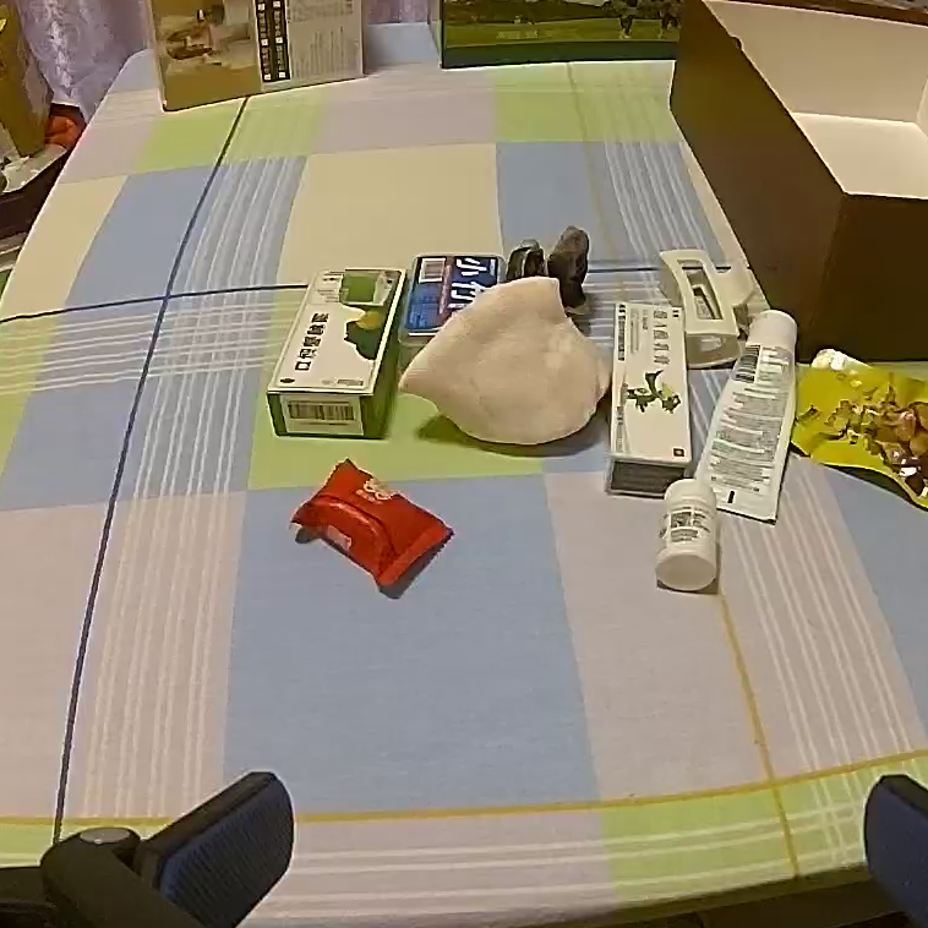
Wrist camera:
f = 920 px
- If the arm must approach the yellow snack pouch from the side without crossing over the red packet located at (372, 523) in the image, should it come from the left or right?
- right
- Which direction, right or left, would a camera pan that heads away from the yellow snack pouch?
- left
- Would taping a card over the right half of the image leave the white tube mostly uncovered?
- no
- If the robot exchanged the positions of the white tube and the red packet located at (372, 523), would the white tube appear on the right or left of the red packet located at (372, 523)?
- left
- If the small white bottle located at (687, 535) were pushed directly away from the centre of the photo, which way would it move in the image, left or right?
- right
